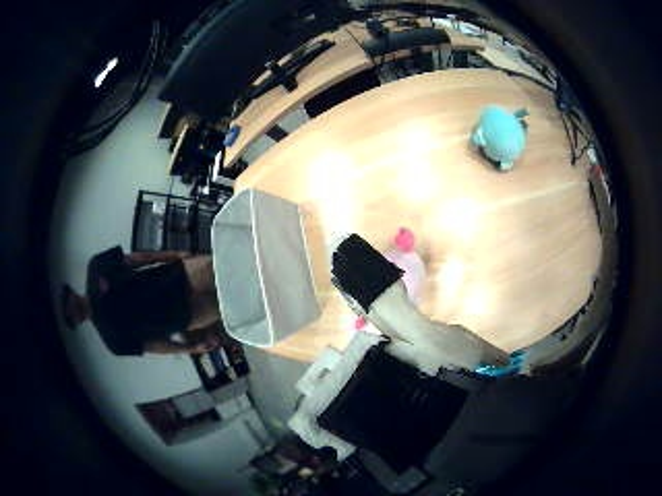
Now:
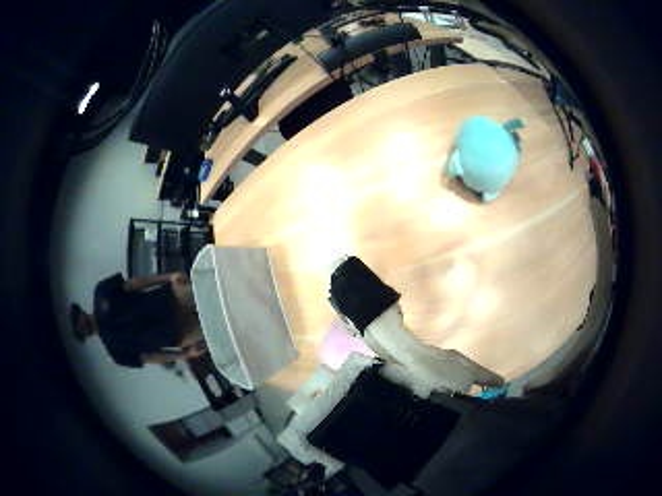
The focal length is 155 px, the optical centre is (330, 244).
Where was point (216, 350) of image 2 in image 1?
[232, 307]
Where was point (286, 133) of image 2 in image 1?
[312, 112]
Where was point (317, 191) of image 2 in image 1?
[356, 152]
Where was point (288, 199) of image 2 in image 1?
[325, 159]
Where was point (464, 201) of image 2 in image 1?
[483, 168]
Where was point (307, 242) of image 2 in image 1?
[343, 197]
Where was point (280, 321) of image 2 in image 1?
[307, 275]
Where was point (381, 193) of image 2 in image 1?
[417, 156]
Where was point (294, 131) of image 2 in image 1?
[320, 110]
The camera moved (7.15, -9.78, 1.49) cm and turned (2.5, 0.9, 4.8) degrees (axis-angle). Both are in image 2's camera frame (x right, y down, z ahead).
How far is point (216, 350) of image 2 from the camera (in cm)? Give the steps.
In image 1: (232, 307)
Lens distortion: too large to triangulate
Estimated depth ≈ 34.5 cm
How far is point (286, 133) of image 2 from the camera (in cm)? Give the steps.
In image 1: (312, 112)
Lens distortion: too large to triangulate
Estimated depth ≈ 77.2 cm
